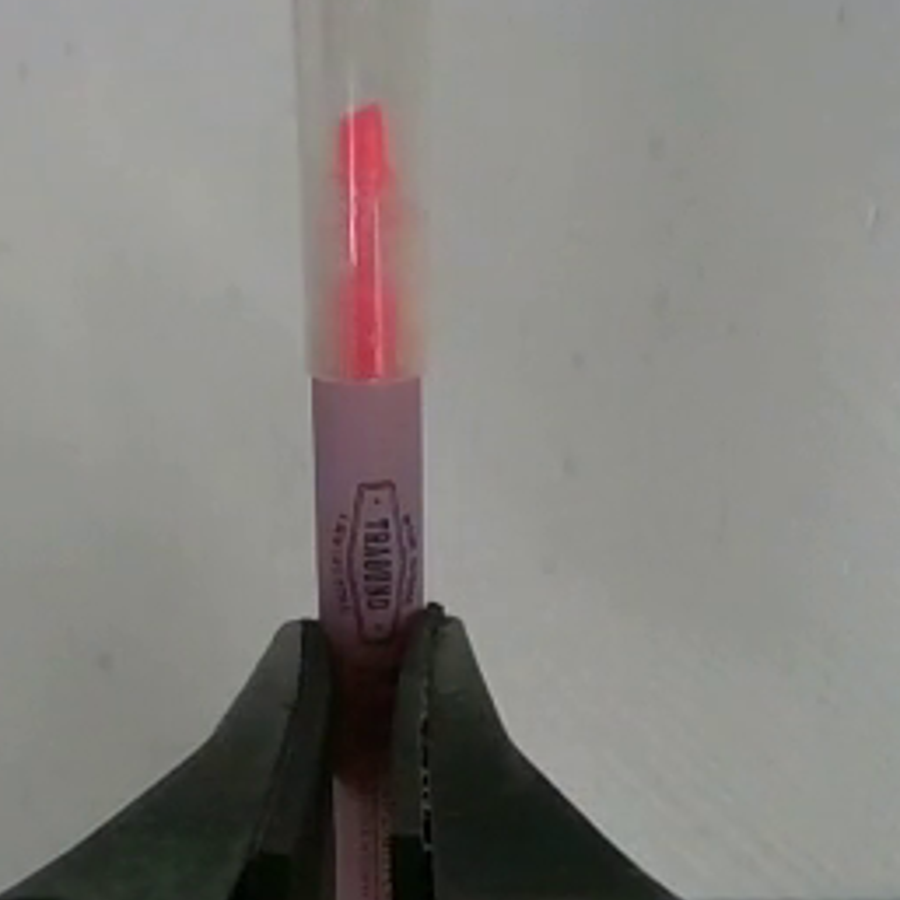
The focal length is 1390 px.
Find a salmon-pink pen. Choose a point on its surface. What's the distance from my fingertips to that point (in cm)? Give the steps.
Where the fingertips would meet: pixel (382, 651), depth ≈ 14.9 cm
Salmon-pink pen: pixel (358, 453), depth ≈ 13.5 cm
Ahead = object depth - fingertip depth = 13.5 - 14.9 = -1.4 cm
Right of the fingertips ≈ -0.2 cm
Down from the fingertips ≈ -2.1 cm
Distance = sqrt(ahead^2 + right^2 + down^2) = sqrt((-1.4)^2 + (-0.2)^2 + (-2.1)^2) = 2.5 cm
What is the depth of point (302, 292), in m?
0.288
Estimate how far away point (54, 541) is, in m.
0.293
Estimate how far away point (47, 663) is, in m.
0.291
